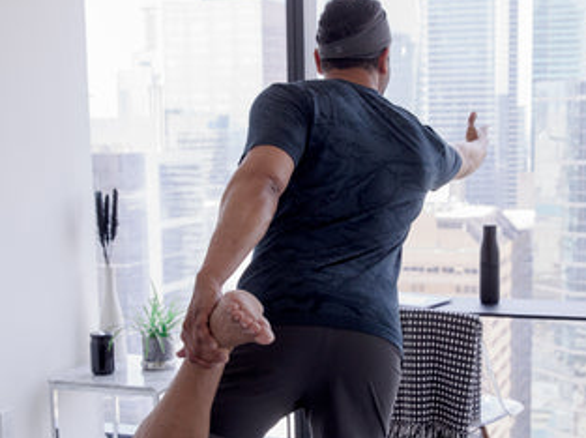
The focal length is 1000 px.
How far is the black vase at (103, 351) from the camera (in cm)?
349.0
